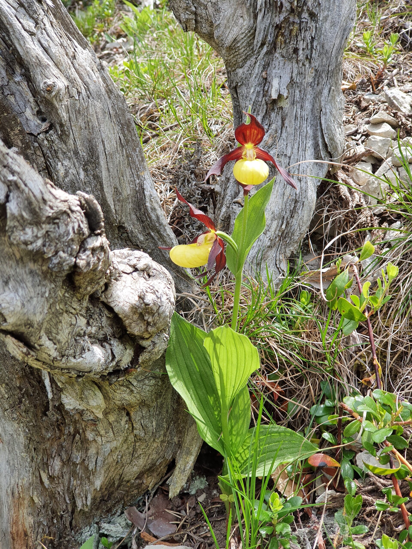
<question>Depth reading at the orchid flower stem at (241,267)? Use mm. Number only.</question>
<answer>424</answer>
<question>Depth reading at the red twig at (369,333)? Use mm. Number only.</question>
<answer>464</answer>
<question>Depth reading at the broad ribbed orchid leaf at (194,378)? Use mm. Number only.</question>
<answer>457</answer>
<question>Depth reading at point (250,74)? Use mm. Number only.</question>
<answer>561</answer>
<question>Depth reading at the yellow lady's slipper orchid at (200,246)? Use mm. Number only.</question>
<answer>411</answer>
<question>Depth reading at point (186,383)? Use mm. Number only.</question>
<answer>452</answer>
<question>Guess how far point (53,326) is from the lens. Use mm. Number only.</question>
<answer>370</answer>
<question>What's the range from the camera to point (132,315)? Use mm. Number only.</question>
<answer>403</answer>
